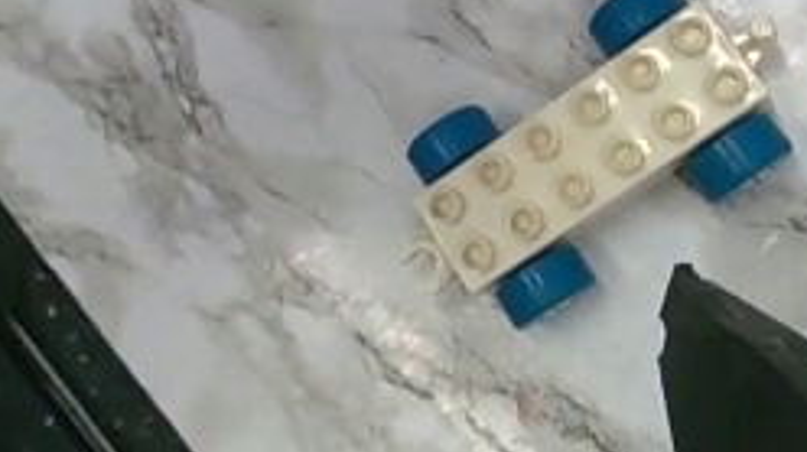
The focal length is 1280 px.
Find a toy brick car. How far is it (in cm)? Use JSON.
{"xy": [678, 99], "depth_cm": 33.6}
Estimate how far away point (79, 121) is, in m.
0.433
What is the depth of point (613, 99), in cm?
34.2
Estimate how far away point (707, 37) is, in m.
0.333
